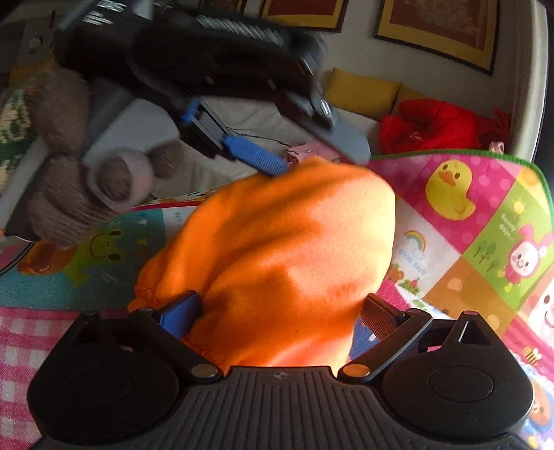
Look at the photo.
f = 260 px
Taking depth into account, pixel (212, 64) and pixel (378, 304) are 13 cm apart.
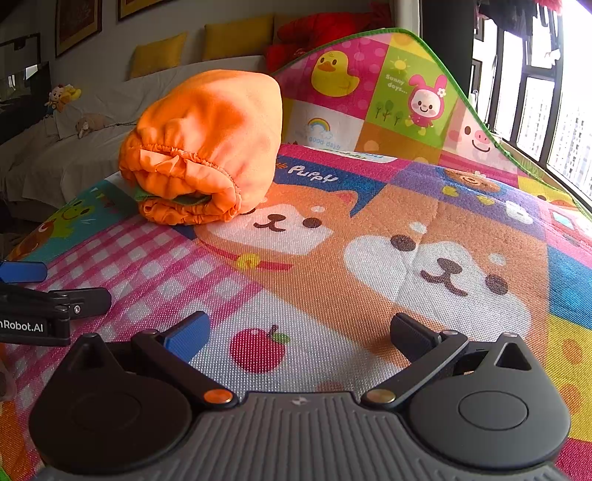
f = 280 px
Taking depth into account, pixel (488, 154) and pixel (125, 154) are 69 cm apart.
